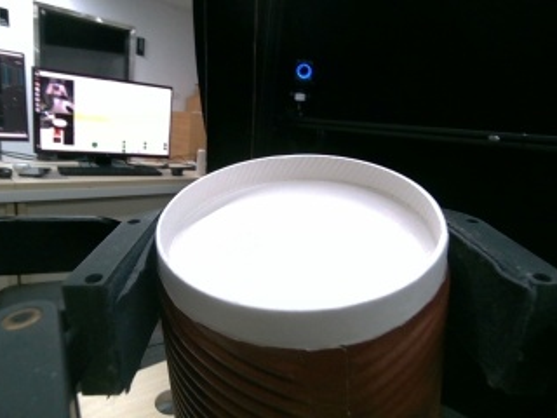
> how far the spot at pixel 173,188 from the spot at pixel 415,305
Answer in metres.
about 1.76 m
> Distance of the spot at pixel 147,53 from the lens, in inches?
about 173 in
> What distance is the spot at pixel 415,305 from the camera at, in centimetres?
about 7 cm
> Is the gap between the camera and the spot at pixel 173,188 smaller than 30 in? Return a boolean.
false
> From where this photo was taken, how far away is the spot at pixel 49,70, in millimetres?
about 1598 mm
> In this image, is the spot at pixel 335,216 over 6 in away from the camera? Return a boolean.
false
